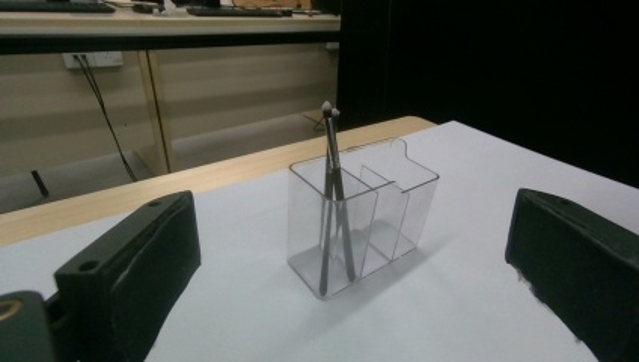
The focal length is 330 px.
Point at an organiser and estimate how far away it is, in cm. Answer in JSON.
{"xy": [356, 231], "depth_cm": 24.8}
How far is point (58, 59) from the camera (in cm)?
105.1
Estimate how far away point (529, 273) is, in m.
0.085
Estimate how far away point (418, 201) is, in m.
0.287
